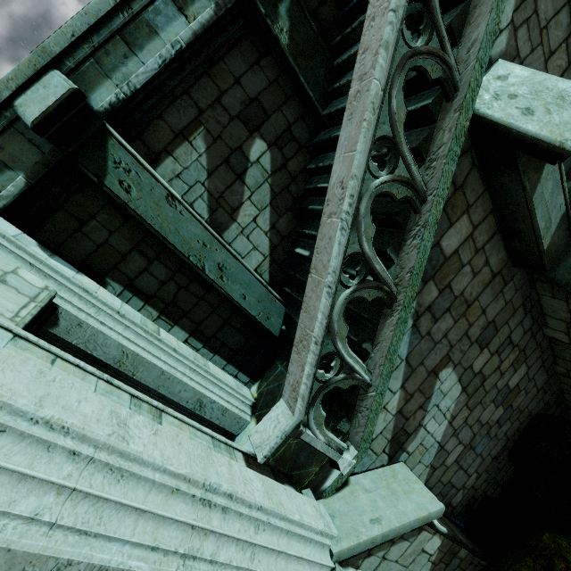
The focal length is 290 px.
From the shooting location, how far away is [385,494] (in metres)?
3.85

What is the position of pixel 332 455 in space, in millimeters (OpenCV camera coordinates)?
(587, 2130, 3578)

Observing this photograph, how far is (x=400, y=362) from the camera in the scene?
3812mm

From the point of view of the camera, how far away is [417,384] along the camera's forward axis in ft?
13.5

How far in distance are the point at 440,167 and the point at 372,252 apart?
111 centimetres

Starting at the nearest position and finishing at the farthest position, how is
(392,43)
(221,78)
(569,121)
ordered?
(392,43), (569,121), (221,78)

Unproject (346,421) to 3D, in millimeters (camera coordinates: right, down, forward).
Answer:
(806, 1795, 3768)

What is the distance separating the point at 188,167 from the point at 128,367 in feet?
10.0

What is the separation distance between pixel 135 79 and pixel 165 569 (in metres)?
4.95

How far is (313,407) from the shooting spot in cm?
322

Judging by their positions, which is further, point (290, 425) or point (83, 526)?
point (290, 425)

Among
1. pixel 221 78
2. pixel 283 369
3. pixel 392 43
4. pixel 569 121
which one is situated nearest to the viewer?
pixel 392 43

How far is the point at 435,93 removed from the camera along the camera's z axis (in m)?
2.99

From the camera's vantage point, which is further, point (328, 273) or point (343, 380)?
point (343, 380)

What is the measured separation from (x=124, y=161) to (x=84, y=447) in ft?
11.5

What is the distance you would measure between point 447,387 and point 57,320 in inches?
216

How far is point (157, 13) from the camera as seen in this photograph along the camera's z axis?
3.57m

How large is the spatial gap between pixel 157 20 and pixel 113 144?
1625 mm

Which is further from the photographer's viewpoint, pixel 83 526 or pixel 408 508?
pixel 408 508

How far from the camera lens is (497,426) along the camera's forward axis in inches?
219

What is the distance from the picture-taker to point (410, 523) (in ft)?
11.7

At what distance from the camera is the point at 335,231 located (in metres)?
2.64

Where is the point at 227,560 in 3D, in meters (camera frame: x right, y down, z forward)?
(-0.45, 2.10, 2.18)
